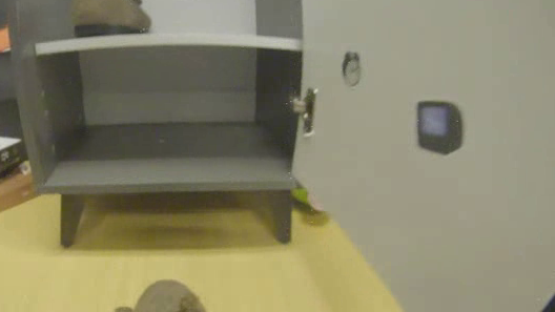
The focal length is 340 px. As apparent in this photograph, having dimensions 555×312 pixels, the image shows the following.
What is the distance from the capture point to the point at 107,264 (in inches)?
16.26

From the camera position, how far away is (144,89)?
0.647 m

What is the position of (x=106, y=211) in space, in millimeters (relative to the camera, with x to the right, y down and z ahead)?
(-298, 110, 544)

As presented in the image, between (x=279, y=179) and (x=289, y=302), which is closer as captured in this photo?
(x=289, y=302)

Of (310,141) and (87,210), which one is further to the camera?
(87,210)

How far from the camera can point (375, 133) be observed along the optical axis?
0.312 metres

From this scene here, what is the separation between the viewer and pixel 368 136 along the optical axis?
1.060ft

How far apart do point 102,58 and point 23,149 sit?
271 millimetres

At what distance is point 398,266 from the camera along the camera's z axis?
272 millimetres

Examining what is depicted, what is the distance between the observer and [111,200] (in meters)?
0.583

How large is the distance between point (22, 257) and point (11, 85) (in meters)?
0.565

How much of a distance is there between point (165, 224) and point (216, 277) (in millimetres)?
164

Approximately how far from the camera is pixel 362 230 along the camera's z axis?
330 mm

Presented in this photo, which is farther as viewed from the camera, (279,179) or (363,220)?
(279,179)

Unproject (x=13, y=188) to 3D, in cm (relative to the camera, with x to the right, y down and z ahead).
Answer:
(-48.0, 5.4, 49.7)

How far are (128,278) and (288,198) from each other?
0.273 meters

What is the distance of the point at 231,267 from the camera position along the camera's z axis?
46.2cm

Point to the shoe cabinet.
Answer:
[164,35]
